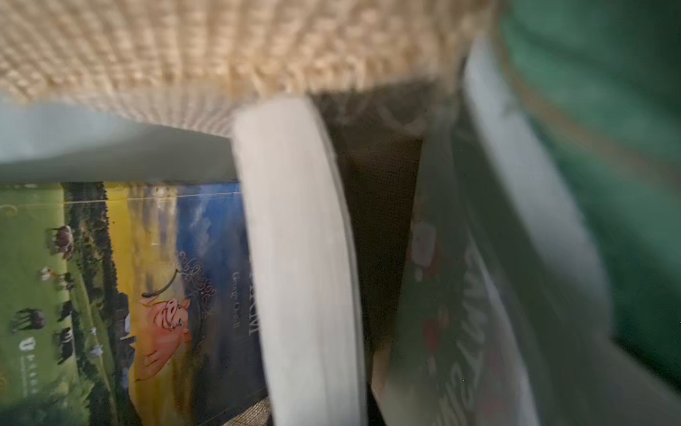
How far apart, point to point, are pixel (204, 231) and the Animal Farm book at pixel (89, 304) in cm? Round it. Number only.
6
For this image, determine the depth of the Animal Farm book at pixel (89, 304). I need it in cm. Round it. Number only.
14
Estimate the distance from the camera to pixel (200, 355). I need it in cm. Round it. Number only.
18
